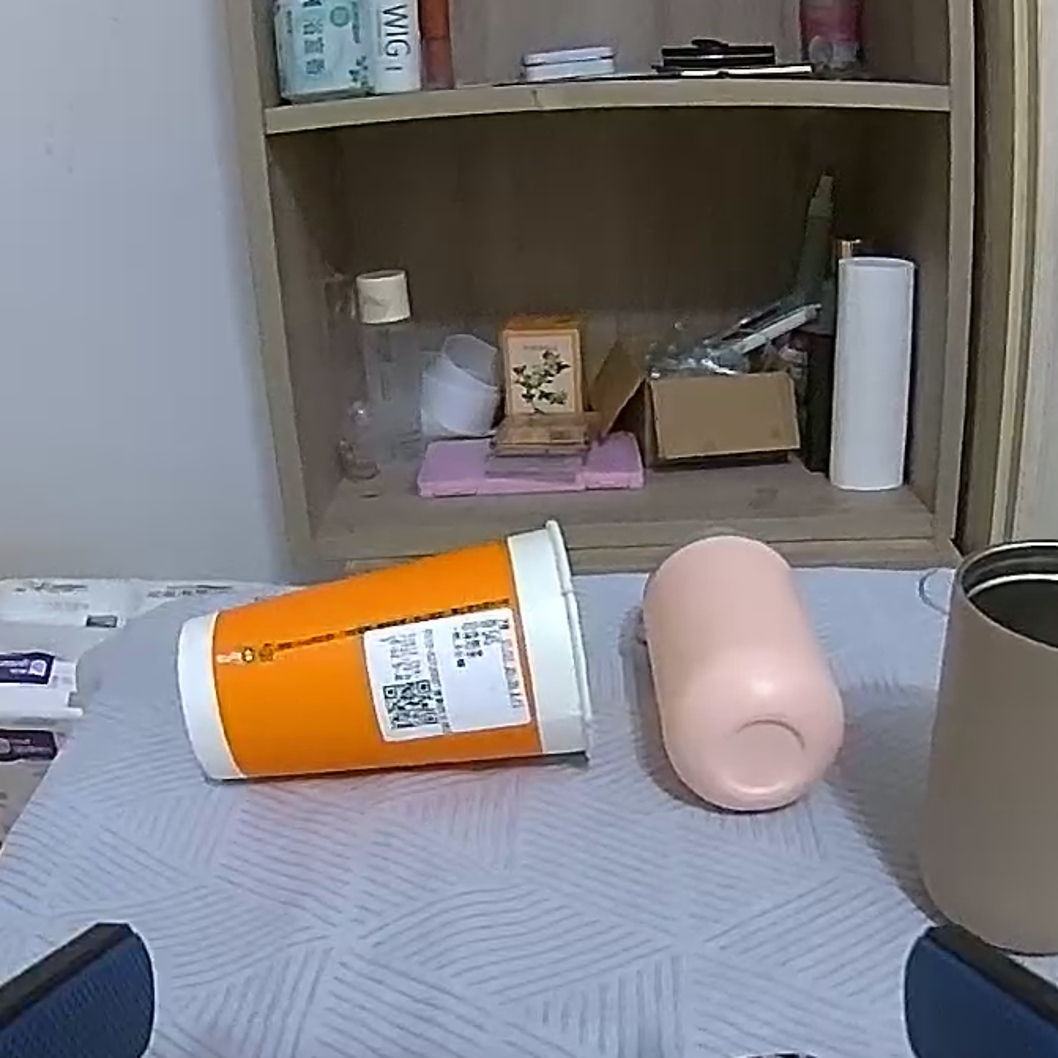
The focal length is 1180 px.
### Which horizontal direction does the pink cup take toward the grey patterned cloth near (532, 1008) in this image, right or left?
left

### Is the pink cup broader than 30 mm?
yes

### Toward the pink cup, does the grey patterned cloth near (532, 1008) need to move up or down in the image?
up

